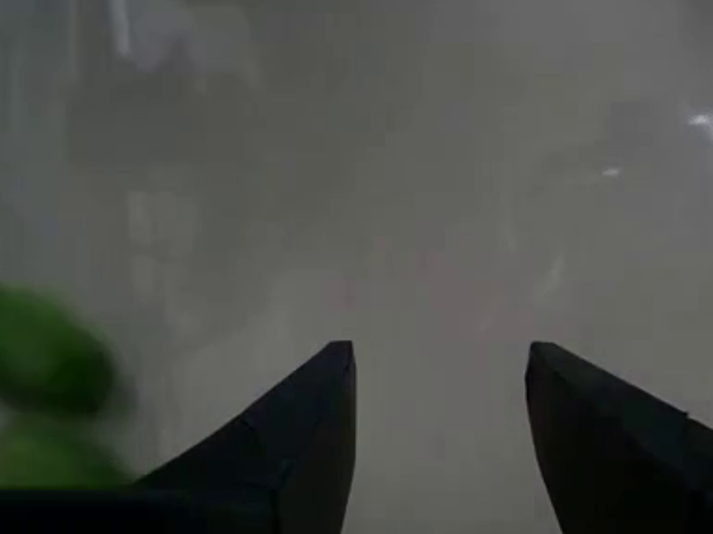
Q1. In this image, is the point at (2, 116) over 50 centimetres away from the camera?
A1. no

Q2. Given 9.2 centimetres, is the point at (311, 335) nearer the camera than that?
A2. no

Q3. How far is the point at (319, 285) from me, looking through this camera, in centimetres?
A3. 17.7 centimetres

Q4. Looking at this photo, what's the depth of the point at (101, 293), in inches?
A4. 7.0 inches

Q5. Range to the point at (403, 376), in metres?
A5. 0.161 metres

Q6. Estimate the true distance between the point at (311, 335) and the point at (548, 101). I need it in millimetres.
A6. 124 millimetres

